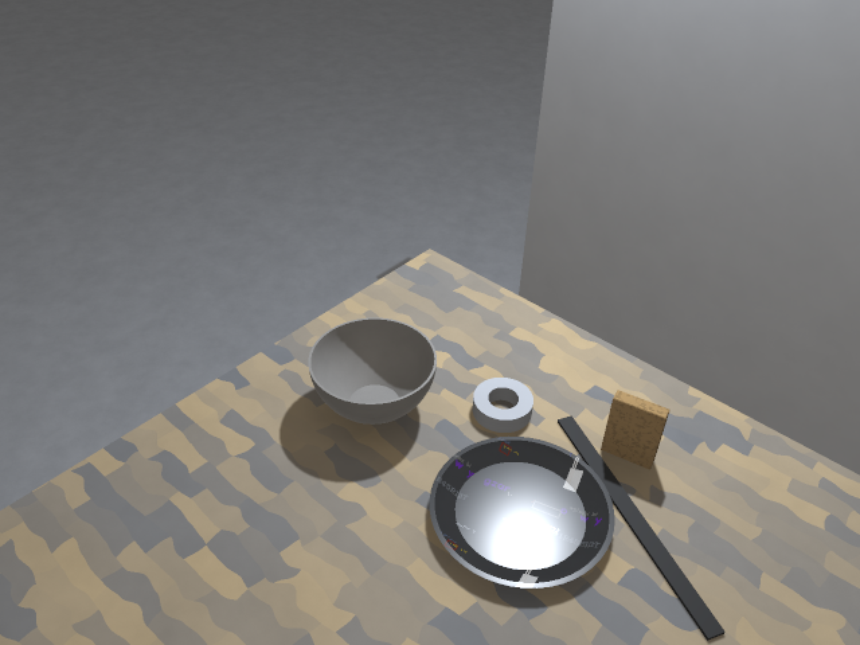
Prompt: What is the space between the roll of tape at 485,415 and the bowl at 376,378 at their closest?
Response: Roughly 5.0 cm

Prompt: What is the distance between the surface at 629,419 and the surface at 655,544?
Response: Roughly 11.7 cm

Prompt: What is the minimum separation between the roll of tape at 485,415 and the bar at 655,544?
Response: Roughly 2.7 cm

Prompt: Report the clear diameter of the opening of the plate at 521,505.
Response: Roughly 16.0 cm

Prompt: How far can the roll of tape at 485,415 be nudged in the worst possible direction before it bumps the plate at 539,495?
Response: Roughly 1.8 cm

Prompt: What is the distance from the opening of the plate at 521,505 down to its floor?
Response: Roughly 1.1 cm

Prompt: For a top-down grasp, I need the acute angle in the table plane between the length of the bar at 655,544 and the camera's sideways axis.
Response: Roughly 69 deg

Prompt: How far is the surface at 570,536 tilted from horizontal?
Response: Roughly 0 deg

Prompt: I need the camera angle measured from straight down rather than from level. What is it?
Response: Roughly 50 deg

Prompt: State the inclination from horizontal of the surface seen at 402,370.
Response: Roughly 50 deg

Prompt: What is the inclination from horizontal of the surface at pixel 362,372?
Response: Roughly 45 deg

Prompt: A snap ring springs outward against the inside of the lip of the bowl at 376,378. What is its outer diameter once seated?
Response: Roughly 12.4 cm

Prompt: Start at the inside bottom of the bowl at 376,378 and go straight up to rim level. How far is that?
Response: Roughly 6.3 cm

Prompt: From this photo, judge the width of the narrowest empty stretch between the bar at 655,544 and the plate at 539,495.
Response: Roughly 1.1 cm

